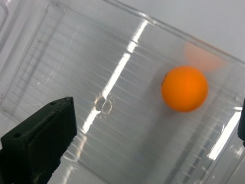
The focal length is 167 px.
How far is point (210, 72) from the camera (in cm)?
17.1
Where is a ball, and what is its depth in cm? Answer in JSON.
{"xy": [184, 89], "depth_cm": 13.3}
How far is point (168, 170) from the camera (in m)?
0.177
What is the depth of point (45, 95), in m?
0.204
